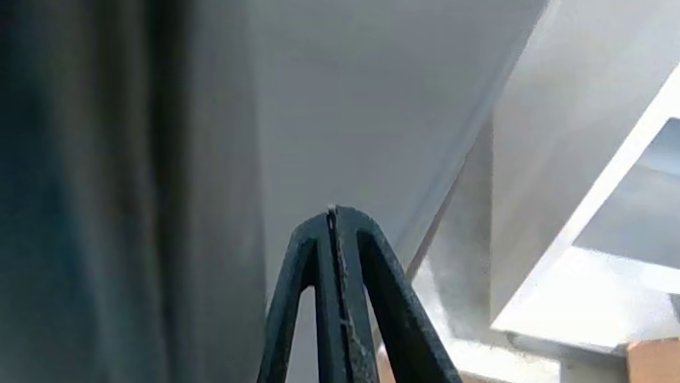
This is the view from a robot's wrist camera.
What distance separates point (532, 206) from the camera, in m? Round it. The depth is 0.81 m.
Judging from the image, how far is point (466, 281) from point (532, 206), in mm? About 177 mm.
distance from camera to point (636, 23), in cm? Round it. About 62 cm from the camera.
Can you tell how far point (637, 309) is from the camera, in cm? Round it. It's roughly 81 cm from the lens.
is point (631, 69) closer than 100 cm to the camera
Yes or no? Yes.
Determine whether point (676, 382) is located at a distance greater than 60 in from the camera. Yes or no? No.
